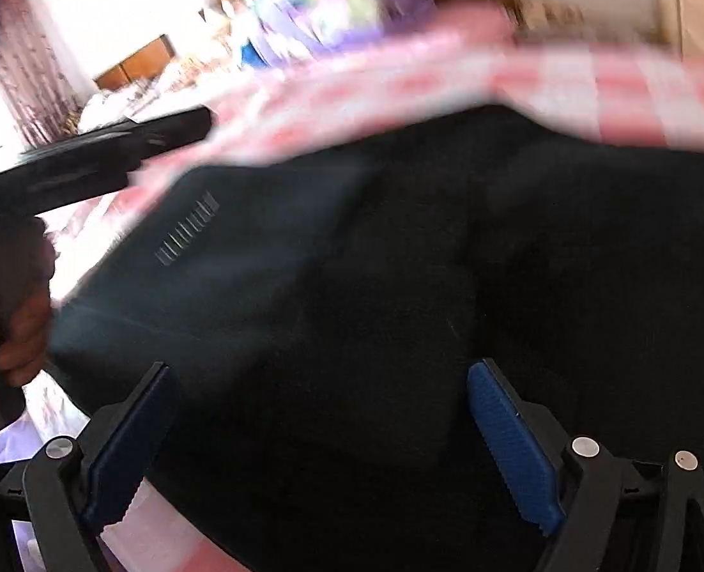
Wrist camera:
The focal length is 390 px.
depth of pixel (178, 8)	199.7cm
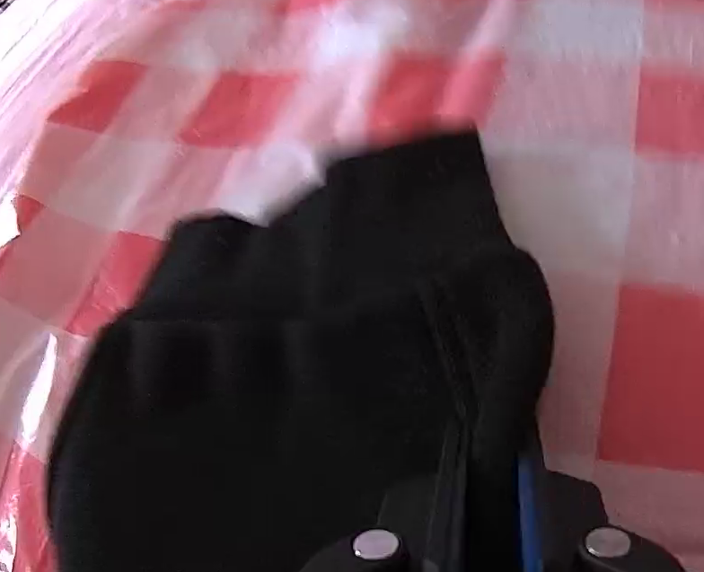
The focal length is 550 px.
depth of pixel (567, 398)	13.2cm
